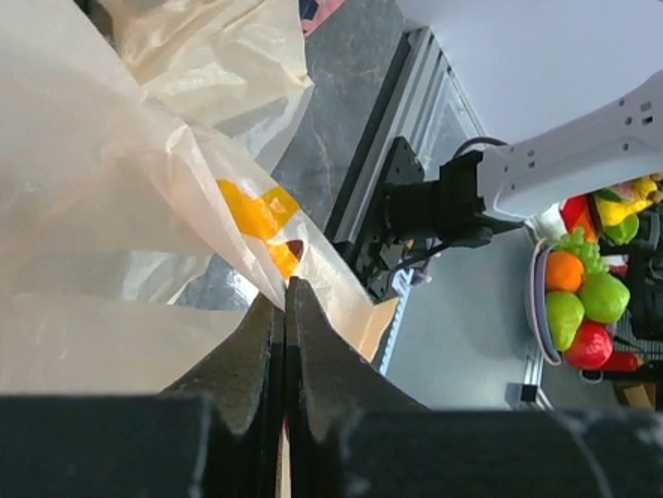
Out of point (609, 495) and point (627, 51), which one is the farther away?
Point (627, 51).
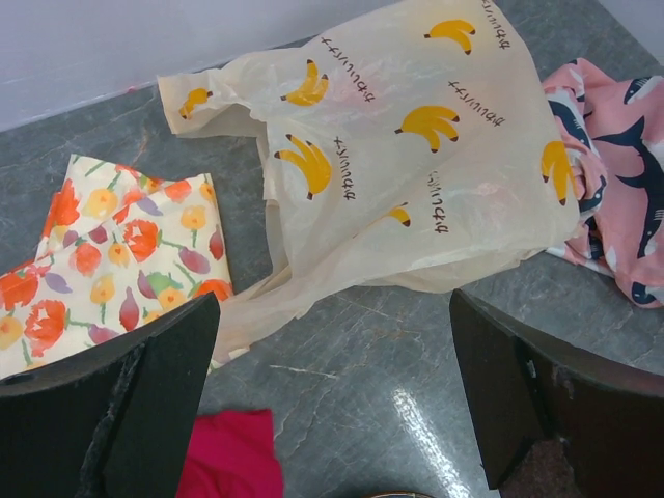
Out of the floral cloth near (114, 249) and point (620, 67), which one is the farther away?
Point (620, 67).
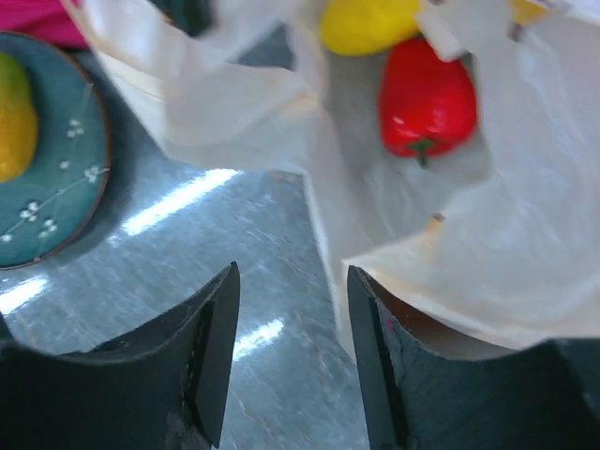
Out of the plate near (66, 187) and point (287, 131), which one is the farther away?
The plate near (66, 187).
